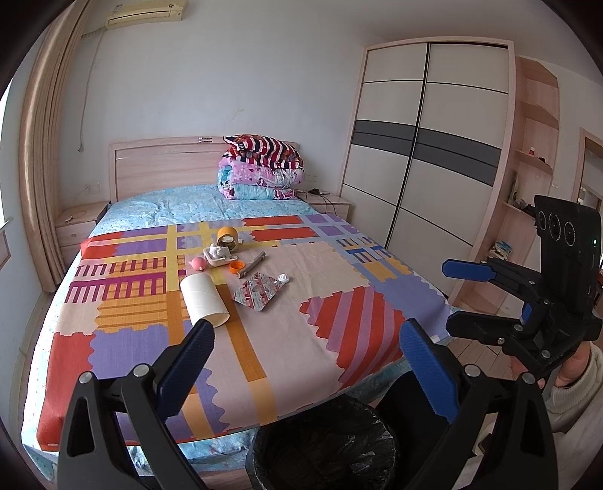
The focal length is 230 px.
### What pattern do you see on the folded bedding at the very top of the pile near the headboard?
It has wavy, zebra-like stripes in black, white and red.

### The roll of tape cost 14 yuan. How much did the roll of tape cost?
The roll of tape cost 14 yuan.

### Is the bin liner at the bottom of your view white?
No, it's black.

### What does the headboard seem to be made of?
It seems to be made of light-coloured wood or a wood-look board.

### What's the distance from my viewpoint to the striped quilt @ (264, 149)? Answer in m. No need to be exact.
1.6 m from the camera.

